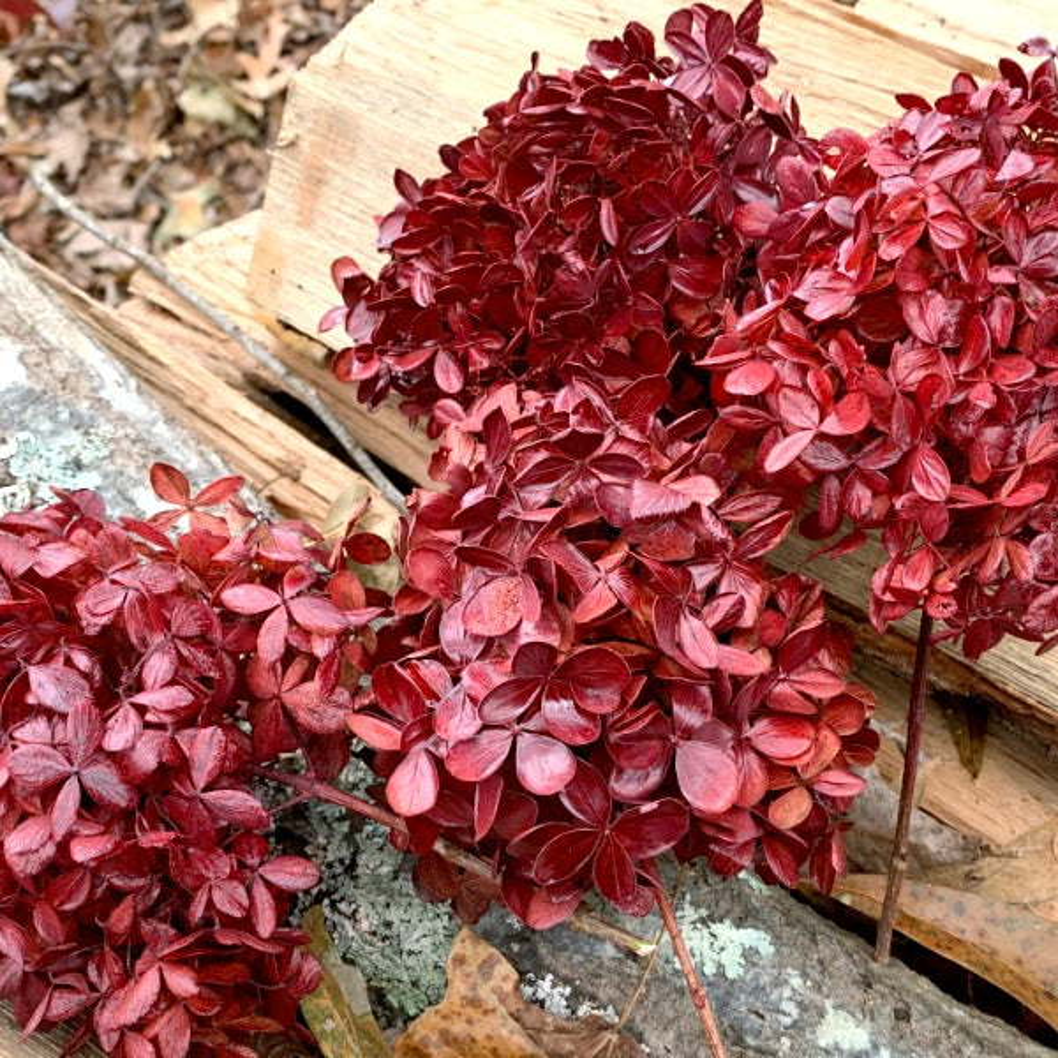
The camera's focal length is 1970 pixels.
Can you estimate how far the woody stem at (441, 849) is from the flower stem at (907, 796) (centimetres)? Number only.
15.5
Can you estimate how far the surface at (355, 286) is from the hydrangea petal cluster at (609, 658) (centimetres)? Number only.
20.5
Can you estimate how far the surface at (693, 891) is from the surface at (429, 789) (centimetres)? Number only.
14.1
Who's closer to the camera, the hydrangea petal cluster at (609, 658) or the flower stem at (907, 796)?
hydrangea petal cluster
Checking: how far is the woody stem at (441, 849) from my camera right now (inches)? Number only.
23.7
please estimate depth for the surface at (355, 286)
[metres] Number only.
0.695
